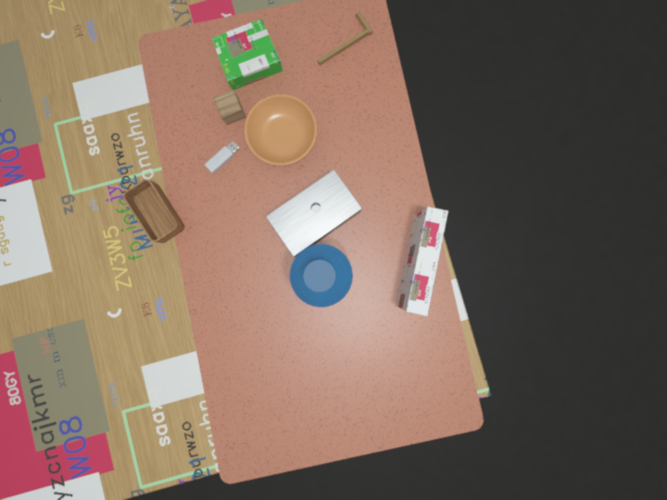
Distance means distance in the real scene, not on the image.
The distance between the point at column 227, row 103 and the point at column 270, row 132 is 6.3 cm.
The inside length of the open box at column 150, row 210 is 7.2 cm.
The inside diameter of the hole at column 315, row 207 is 1.3 cm.
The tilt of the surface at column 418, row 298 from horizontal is 0 degrees.
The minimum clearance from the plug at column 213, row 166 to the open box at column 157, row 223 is 6.7 cm.
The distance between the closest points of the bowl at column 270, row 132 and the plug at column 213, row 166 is 1.9 cm.
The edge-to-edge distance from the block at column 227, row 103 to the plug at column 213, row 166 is 2.5 cm.
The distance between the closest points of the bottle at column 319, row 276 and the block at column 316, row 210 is 0.6 cm.
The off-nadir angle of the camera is 3 degrees.
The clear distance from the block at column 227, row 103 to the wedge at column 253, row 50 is 1.4 cm.
